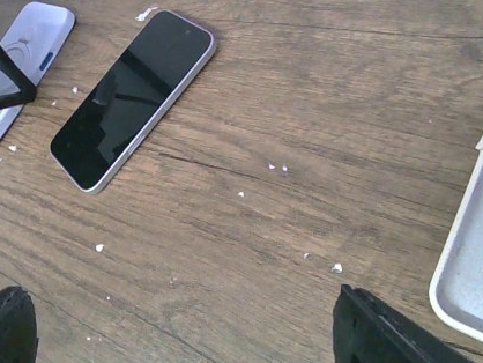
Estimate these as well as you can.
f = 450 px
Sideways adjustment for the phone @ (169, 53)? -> Left by 0.5 inches
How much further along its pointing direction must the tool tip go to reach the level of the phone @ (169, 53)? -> 10.5 inches
